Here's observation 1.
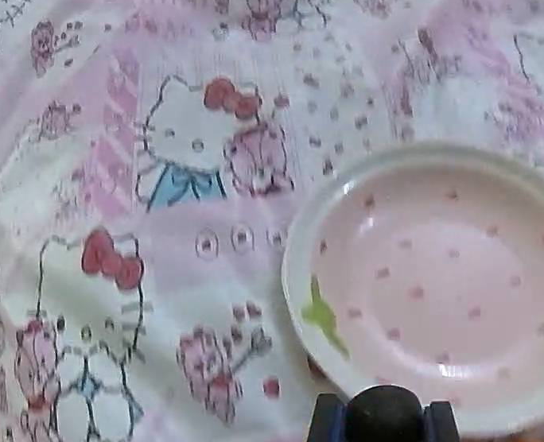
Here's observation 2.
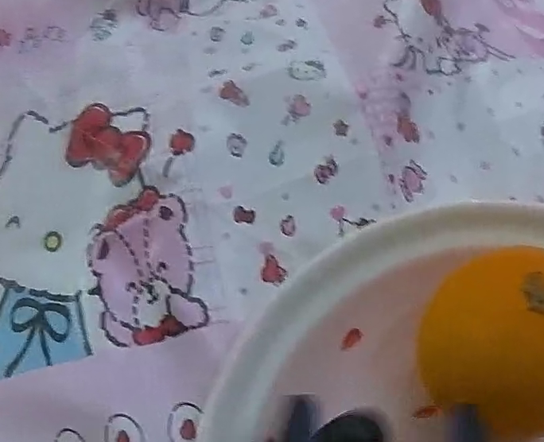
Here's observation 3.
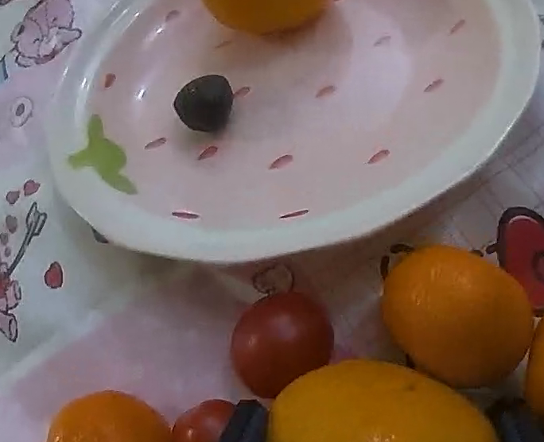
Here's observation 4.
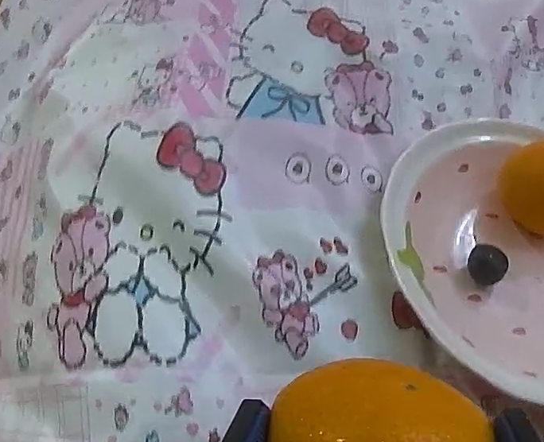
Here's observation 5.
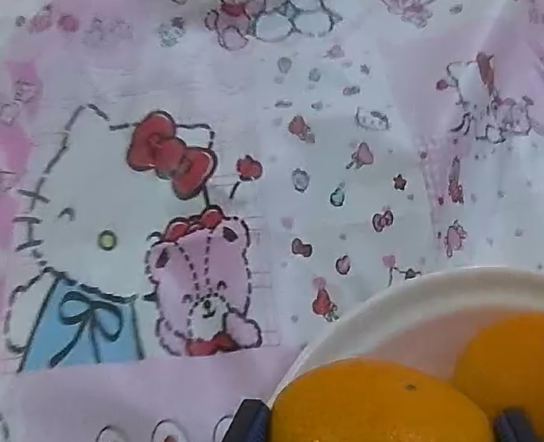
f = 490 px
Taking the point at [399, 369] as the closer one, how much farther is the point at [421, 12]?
about 17.1cm
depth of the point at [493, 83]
about 24.5cm
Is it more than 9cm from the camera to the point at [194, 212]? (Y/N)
Y
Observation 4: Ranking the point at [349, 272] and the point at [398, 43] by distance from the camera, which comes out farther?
the point at [398, 43]
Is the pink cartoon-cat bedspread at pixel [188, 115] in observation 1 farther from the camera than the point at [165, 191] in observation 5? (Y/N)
Y
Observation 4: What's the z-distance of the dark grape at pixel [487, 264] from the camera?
about 24.6cm
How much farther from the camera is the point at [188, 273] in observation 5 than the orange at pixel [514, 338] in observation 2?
7.8cm
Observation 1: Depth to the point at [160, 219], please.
about 30.8cm
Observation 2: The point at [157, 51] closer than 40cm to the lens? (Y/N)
Y
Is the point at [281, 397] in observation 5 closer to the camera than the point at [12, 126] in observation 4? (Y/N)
Y
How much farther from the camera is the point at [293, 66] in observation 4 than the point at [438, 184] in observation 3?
18.9cm
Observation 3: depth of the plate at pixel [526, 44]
about 14.8cm
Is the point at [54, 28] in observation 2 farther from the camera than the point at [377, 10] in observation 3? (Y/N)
Y
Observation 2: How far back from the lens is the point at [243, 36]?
about 23.8cm
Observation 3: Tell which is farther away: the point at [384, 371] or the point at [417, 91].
the point at [417, 91]
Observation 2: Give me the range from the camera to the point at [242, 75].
about 22.0cm
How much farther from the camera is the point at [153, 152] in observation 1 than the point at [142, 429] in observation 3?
21.3cm
